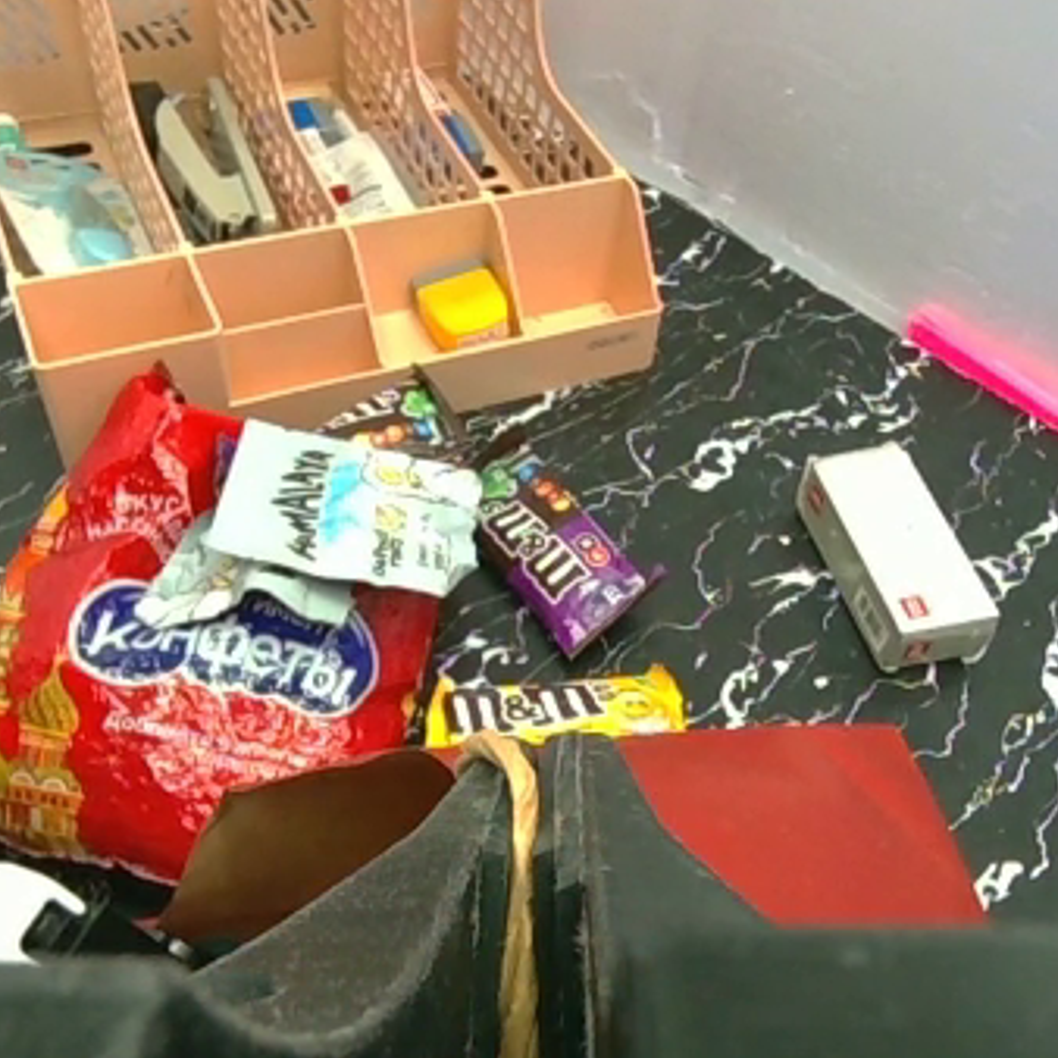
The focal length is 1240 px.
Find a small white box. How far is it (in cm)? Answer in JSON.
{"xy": [915, 596], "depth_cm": 58.6}
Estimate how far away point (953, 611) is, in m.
0.583
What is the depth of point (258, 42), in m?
0.673
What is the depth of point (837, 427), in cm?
70.5
